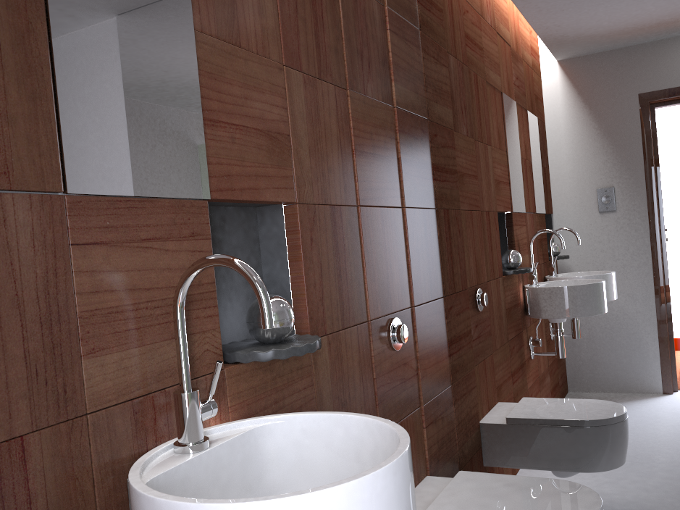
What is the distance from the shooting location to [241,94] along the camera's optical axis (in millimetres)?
1326

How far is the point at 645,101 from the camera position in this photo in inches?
77.4

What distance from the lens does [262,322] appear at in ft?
3.13

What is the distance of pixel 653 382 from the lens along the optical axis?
1992mm

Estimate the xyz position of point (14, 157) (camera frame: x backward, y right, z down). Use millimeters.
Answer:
(-859, -430, -129)

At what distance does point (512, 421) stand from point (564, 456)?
20cm

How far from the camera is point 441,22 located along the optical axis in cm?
226

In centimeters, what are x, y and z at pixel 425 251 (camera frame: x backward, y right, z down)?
(-217, 29, -1)

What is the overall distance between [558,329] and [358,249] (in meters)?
0.82

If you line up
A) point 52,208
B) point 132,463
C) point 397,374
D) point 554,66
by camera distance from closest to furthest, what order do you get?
point 52,208
point 132,463
point 397,374
point 554,66

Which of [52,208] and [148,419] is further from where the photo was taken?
[148,419]

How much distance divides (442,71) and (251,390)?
4.76 ft

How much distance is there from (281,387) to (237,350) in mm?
149

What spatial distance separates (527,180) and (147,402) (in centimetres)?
154

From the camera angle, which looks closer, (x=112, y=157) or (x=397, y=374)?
(x=112, y=157)

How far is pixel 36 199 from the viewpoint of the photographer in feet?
2.90

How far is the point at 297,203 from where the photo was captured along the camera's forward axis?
1.49 meters

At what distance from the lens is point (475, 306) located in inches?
88.5

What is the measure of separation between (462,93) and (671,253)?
86 cm

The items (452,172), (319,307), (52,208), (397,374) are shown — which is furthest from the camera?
(452,172)

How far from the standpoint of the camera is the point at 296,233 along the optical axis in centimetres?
149

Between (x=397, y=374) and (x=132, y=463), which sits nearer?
(x=132, y=463)

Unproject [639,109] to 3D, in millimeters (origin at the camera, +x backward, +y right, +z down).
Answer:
(-1976, 923, -450)
